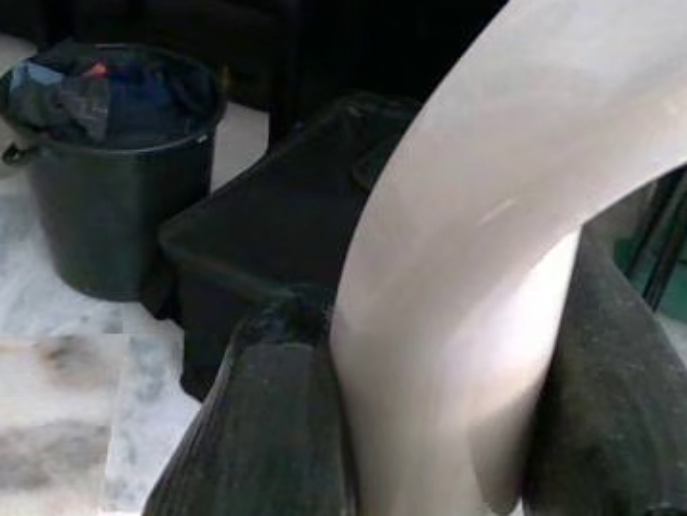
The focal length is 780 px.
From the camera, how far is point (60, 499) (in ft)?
2.763

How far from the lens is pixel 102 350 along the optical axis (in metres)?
1.016

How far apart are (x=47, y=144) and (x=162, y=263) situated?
0.212m

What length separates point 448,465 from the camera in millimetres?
73

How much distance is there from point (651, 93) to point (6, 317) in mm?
1081

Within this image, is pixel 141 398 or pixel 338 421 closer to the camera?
pixel 338 421

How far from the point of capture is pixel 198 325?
0.884m

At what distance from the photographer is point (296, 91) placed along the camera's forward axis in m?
1.082

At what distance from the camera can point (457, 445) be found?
71 mm

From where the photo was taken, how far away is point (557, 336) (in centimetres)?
7.2

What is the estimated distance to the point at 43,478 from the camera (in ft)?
2.820

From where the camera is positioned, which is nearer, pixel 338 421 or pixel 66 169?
pixel 338 421

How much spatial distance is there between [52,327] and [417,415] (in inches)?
41.25

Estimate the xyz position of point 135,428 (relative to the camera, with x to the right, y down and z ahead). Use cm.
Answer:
(-25.2, 20.7, 92.5)

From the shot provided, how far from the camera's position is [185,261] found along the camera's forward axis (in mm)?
817

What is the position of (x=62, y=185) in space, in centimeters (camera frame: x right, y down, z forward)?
(-34.3, -8.8, 95.7)

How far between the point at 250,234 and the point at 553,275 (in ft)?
2.622

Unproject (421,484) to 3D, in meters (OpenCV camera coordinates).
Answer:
(0.008, 0.022, 0.075)

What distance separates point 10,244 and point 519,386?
1.201 metres

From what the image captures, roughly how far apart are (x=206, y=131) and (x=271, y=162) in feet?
0.286
